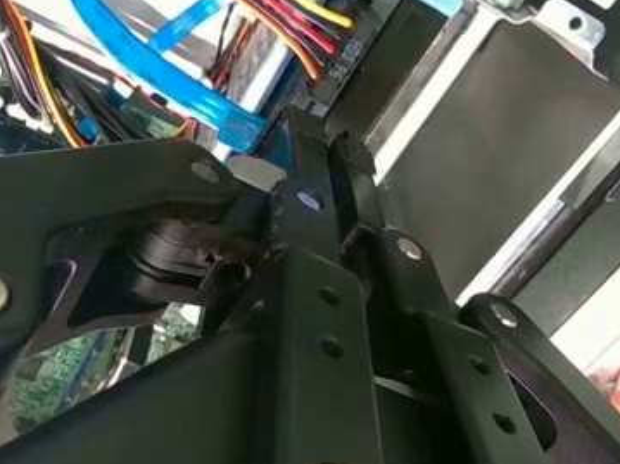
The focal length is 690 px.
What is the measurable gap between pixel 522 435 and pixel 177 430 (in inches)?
1.73

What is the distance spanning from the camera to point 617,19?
0.528 feet

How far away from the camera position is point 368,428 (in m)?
0.077

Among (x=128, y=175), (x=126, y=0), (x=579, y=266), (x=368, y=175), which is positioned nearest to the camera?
(x=128, y=175)

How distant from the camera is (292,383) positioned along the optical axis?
0.077 m

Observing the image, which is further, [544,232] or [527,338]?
[544,232]

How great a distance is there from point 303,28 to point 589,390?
102mm

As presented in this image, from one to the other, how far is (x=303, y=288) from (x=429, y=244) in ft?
0.632

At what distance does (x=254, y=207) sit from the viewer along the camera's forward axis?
0.123 metres

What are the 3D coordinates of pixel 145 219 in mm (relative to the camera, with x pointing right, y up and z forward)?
(-25, 2, 101)

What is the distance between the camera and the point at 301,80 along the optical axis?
18.0 cm

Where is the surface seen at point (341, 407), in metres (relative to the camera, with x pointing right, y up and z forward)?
(0.003, -0.020, 0.078)

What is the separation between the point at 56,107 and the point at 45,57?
0.020 meters

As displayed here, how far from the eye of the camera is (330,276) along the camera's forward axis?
99 millimetres

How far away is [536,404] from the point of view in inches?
4.58

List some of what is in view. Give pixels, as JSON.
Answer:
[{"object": "blue flat cable", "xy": [125, 49]}]

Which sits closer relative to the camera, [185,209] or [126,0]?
[185,209]

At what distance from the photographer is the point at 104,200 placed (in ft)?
0.307
